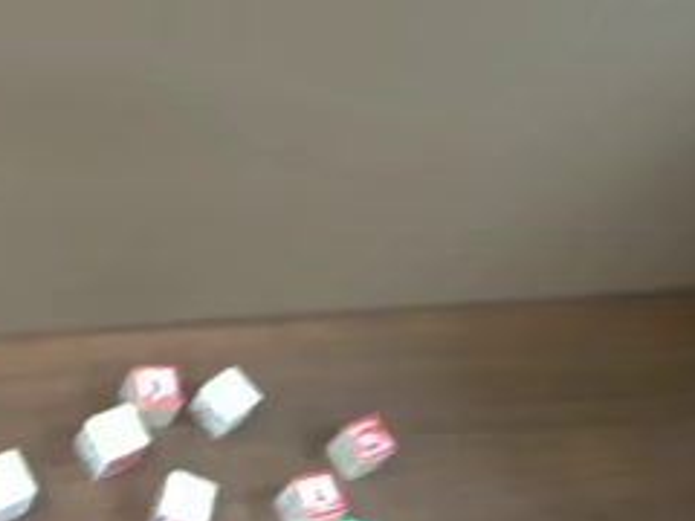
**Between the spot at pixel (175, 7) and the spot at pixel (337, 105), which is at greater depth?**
spot at pixel (337, 105)

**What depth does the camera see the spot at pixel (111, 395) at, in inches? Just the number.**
25.0

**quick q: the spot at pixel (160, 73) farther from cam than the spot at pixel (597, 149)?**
no

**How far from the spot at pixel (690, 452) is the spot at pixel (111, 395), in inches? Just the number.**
20.4

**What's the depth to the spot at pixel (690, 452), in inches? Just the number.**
33.9

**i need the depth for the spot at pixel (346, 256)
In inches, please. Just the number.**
27.7

